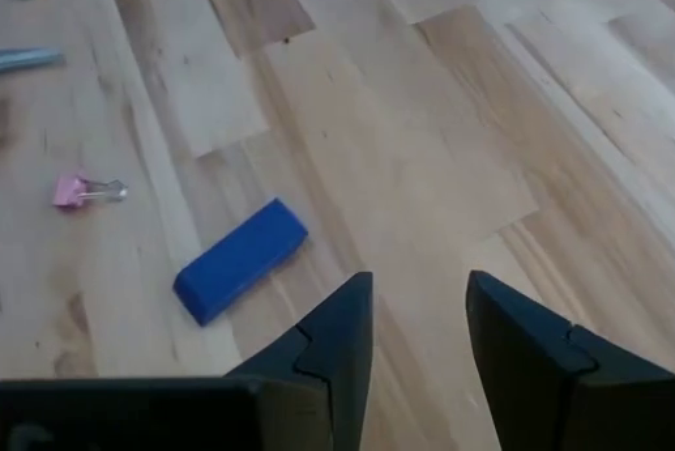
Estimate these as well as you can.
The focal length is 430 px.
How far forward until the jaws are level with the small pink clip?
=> 65 millimeters
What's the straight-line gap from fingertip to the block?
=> 77 millimeters
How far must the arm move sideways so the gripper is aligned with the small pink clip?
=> 132 millimeters left
